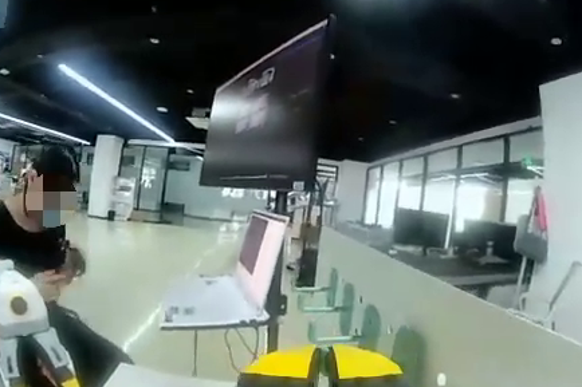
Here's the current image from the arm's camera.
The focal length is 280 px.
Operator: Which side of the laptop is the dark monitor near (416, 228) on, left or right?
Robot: right
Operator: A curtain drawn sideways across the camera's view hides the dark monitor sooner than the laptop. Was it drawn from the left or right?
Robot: right
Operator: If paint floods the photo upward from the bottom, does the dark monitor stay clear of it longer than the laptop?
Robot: yes
